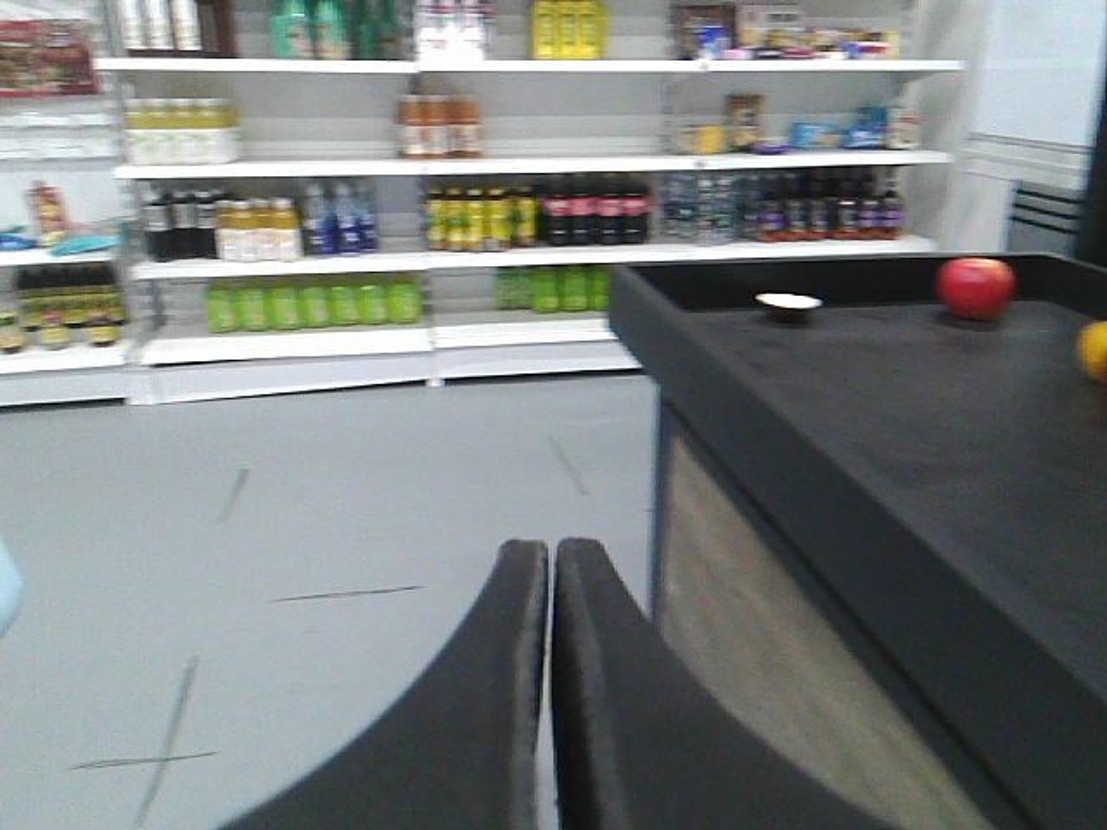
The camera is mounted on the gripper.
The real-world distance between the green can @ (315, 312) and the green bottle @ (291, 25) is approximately 0.888 m.
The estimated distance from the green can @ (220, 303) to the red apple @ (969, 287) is 2.305 m.
